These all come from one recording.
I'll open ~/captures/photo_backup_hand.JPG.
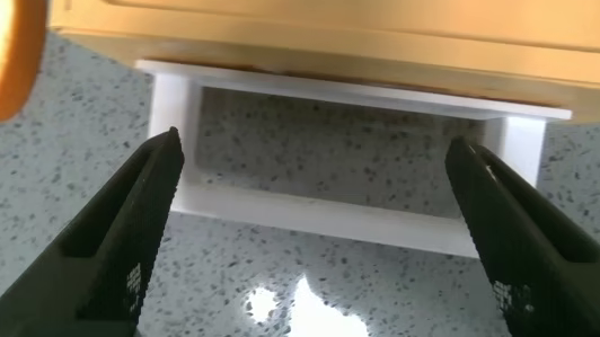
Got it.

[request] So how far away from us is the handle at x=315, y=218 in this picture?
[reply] The camera is 0.140m from the handle at x=315, y=218.
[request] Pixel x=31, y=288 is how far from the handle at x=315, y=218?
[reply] The distance is about 0.092m.
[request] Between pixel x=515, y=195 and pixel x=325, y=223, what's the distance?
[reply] I'd say 0.065m.
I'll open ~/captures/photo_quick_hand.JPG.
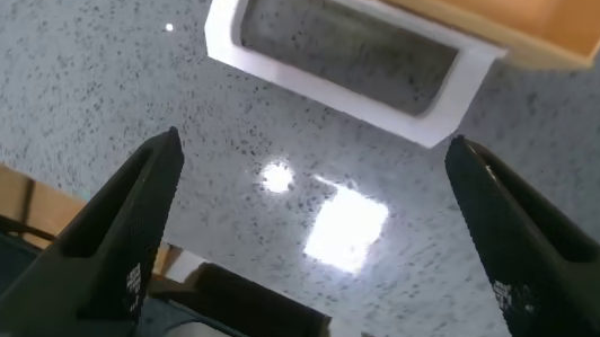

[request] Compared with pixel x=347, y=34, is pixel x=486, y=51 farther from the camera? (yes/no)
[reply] No.
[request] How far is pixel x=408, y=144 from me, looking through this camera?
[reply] The depth is 0.231m.
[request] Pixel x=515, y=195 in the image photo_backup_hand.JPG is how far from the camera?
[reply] Depth: 0.096m.
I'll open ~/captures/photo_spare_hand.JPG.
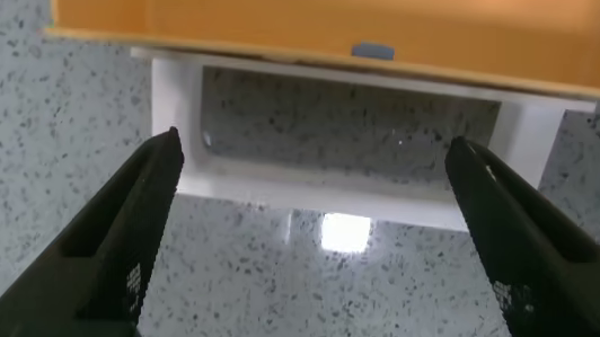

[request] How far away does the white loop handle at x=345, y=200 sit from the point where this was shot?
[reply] About 0.143m.
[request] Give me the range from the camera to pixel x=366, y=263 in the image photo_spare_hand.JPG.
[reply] Close to 0.189m.
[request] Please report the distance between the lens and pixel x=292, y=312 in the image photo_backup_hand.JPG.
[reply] 0.184m or so.
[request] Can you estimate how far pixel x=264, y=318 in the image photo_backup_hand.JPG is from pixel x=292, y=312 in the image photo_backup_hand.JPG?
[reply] About 0.015m, straight-line.
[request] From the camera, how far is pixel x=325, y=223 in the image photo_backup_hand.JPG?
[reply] Around 0.140m.
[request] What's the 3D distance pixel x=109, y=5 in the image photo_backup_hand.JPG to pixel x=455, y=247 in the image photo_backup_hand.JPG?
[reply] Roughly 0.140m.
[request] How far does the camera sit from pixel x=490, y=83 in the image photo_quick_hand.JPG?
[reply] The depth is 0.216m.
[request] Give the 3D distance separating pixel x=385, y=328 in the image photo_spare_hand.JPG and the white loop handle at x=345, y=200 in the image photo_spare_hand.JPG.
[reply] Close to 0.097m.
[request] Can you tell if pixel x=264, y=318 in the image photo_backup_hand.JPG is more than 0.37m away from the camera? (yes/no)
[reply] No.
